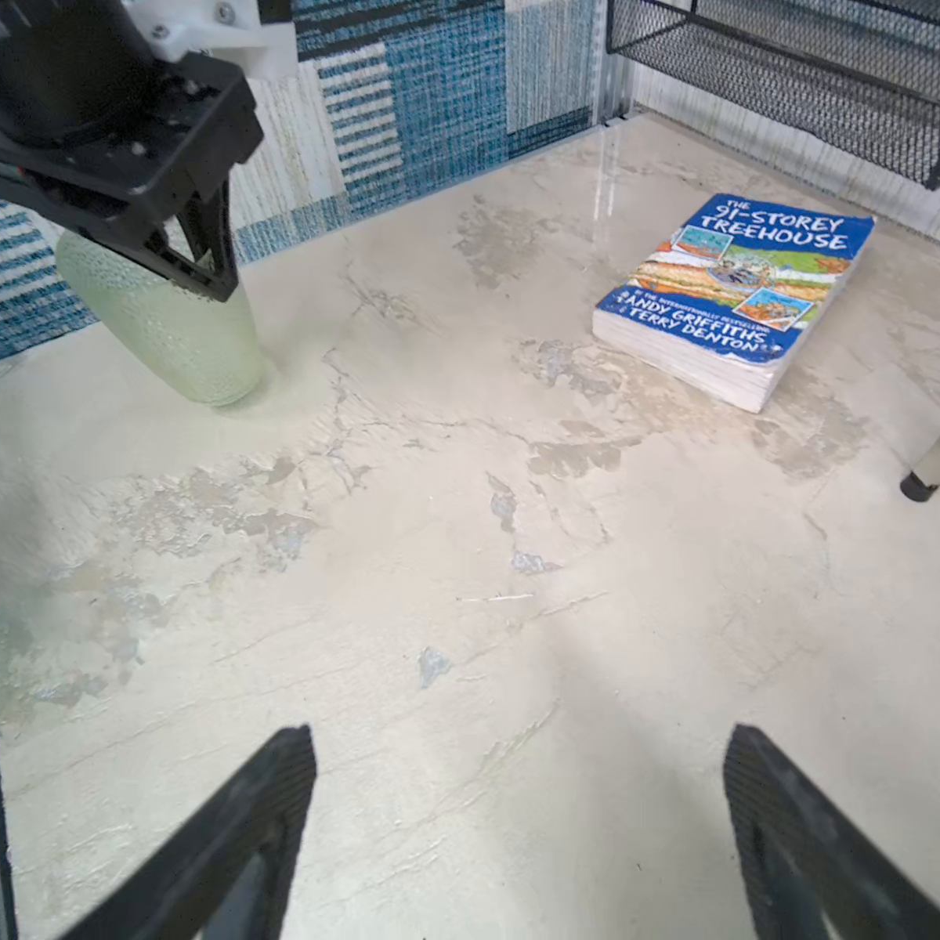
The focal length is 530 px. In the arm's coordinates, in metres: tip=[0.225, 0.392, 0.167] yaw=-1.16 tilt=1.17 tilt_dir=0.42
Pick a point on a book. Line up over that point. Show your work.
Book: at (717, 308)
Where the gripper would land: (520, 862)
Offset right in the picture ≈ 0.139 m
Offset up in the picture ≈ 0.291 m
Picture right, in the arm's axes = (cos(yaw), sin(yaw)) = (cos(-1.16), sin(-1.16)) = (0.399, -0.917)
Picture up, in the arm's axes = (-sin(yaw), cos(yaw)) = (0.917, 0.399)
Move = offset right × picture right + offset up × picture up = 0.139 × (0.399, -0.917) + 0.291 × (0.917, 0.399) = (0.322, -0.011) m
Goal = tip + move = (0.225, 0.392) + (0.322, -0.011) = (0.547, 0.381) m
Length of the move = √(0.322² + (-0.011)²) = 0.322 m
Lined up before the move (within 0.02 m)? 0.322 ≥ 0.02, so no
